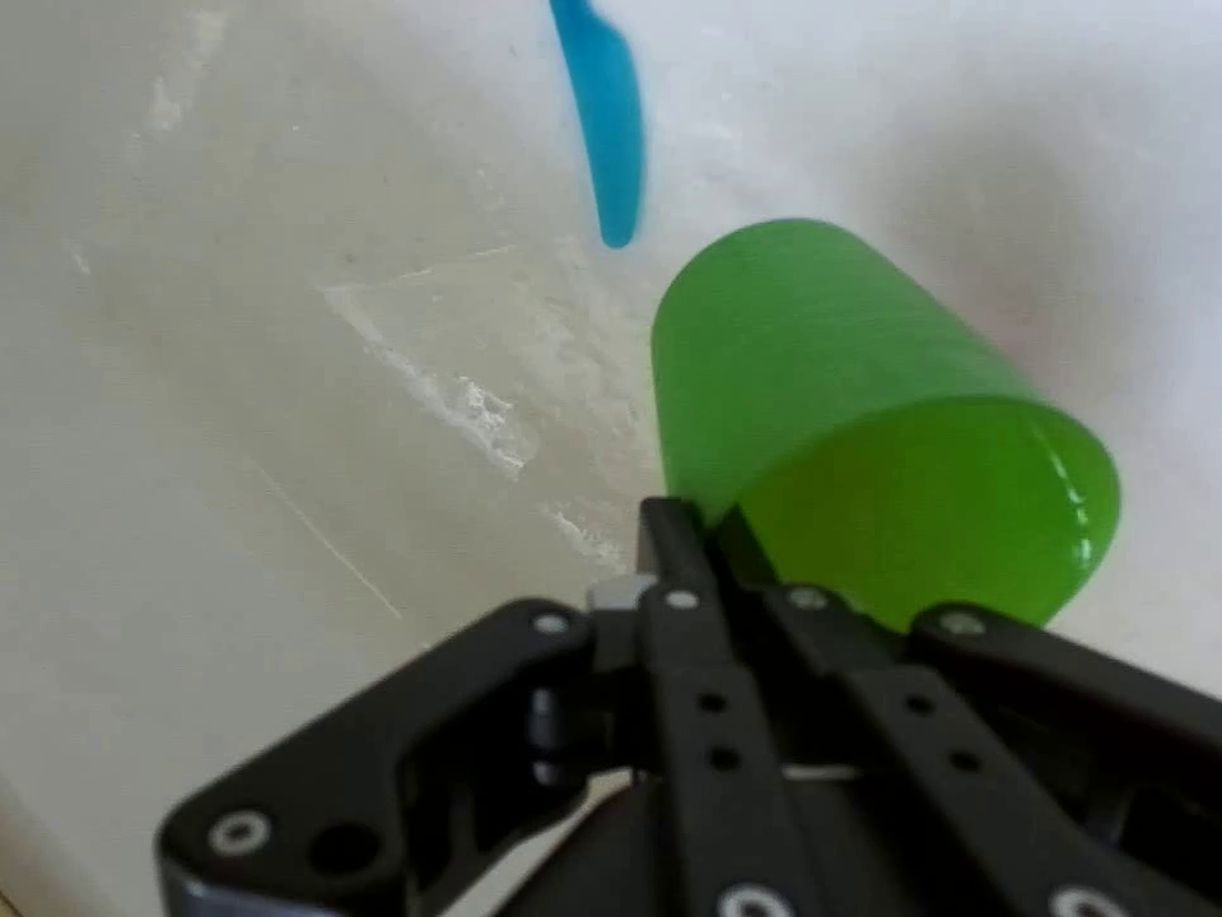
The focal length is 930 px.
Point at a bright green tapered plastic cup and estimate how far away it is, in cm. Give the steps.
Pixel: (923, 488)
Opposite edges: (669, 289), (1064, 602)
Span in the image = sqrt((1064 - 669)**2 + (602 - 289)**2) = 504 px
True span ~ 10.0 cm
Depth = focal length * true span / span in the image = 930 * 10.0 / 504 = 18.5 cm
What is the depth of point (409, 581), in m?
0.395
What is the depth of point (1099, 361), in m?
0.299
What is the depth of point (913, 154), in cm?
30.4
